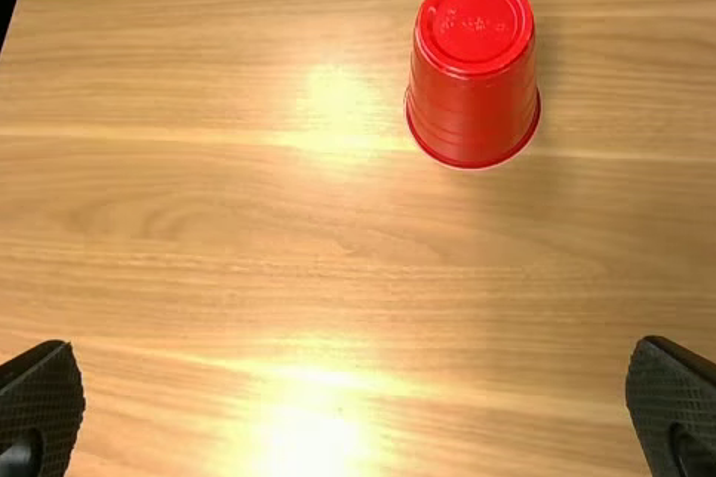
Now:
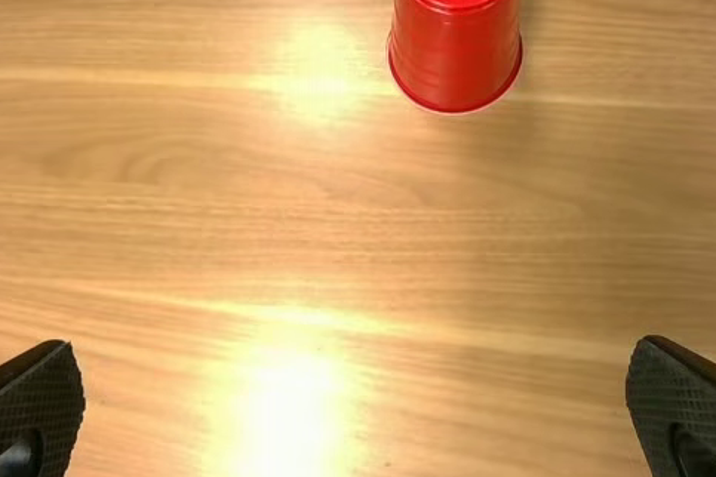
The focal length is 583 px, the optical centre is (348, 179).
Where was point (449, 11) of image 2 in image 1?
[465, 76]
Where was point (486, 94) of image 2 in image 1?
[505, 149]
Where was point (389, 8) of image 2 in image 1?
[406, 64]
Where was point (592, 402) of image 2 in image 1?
[621, 468]
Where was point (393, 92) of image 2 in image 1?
[411, 148]
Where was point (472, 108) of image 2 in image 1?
[490, 164]
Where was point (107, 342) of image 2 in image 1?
[129, 402]
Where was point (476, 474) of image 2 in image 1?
out of view
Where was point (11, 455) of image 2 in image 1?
on the gripper
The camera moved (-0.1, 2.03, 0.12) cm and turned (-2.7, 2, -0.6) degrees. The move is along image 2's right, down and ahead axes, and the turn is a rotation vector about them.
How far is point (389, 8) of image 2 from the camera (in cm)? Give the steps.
Match in image 1: (406, 64)
Lens distortion: small
With the camera's turn undone = (406, 64) rotated by (2.7, -2, 0.6) degrees = (387, 36)
Parallax in y = 36 - 8 = 28 px
Pixels from centre = 36 - 179 = -143 px
Depth = (focal length · move down - pixels from centre · move ahead) / parallax = (583 · 2.03 - (-143) · 0.12) / 28 = (1183.49 - (-17.16)) / 28 = 1200.65 / 28 = 42.9 cm
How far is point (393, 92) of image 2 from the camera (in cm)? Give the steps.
Match in image 1: (411, 148)
Lens distortion: small
With the camera's turn undone = (411, 148) rotated by (2.7, -2, 0.6) degrees = (391, 121)
Parallax in y = 121 - 92 = 29 px
Pixels from centre = 121 - 179 = -58 px
Depth = (focal length · move down - pixels from centre · move ahead) / parallax = (583 · 2.03 - (-58) · 0.12) / 29 = (1183.49 - (-6.96)) / 29 = 1190.45 / 29 = 41.1 cm
